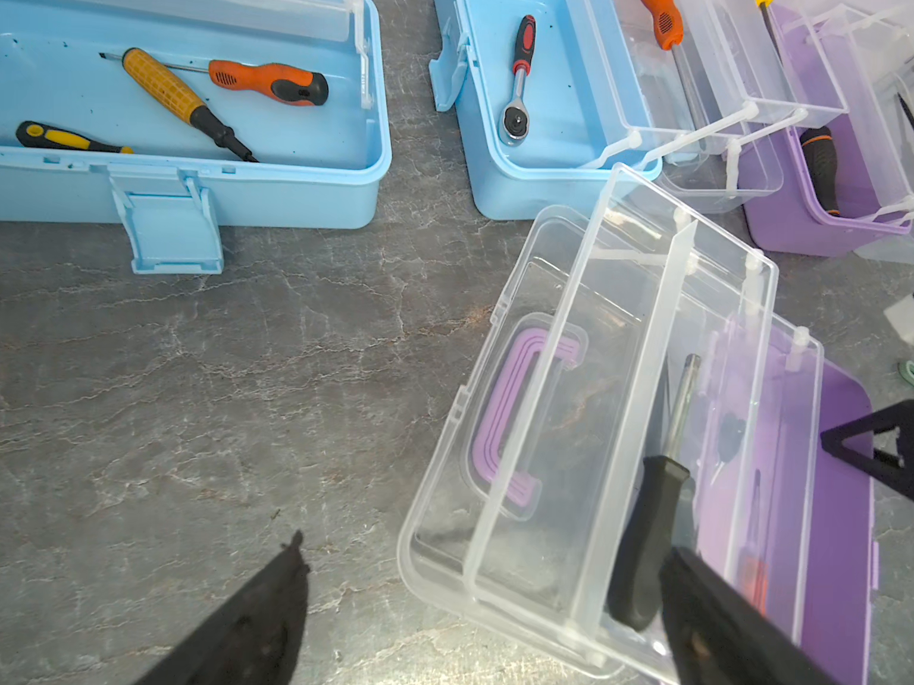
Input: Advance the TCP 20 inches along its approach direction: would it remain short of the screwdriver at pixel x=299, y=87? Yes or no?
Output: No.
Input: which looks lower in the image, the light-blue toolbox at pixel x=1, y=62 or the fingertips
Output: The fingertips.
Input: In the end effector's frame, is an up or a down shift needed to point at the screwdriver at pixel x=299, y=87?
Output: Up.
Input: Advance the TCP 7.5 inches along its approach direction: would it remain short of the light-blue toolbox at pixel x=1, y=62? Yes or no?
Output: Yes.
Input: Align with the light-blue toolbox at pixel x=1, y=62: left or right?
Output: Left.
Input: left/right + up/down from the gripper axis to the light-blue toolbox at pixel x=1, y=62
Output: 12.9 inches to the left / 5.0 inches up.
